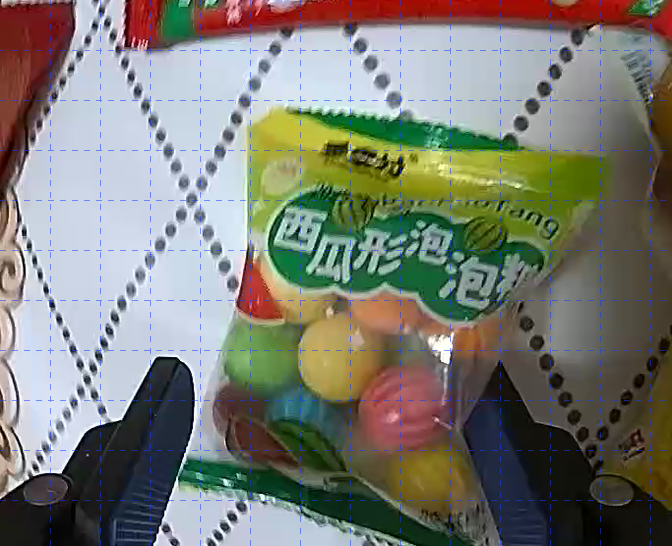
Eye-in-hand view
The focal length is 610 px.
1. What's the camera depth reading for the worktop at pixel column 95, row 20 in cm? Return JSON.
{"result_cm": 16.2}
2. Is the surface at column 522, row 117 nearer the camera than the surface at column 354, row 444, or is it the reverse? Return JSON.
{"result": "surface at column 354, row 444"}
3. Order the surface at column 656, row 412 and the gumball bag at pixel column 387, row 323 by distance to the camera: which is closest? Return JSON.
{"result": "gumball bag at pixel column 387, row 323"}
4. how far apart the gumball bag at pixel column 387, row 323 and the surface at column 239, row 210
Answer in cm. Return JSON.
{"result_cm": 7.1}
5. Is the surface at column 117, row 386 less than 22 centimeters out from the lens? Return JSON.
{"result": true}
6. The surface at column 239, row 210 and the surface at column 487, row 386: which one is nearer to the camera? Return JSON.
{"result": "surface at column 487, row 386"}
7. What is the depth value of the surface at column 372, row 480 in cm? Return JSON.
{"result_cm": 9.7}
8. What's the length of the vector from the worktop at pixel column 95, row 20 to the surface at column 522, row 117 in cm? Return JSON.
{"result_cm": 12.5}
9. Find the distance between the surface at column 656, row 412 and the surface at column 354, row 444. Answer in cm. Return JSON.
{"result_cm": 7.6}
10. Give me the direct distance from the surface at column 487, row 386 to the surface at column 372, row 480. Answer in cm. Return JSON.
{"result_cm": 2.4}
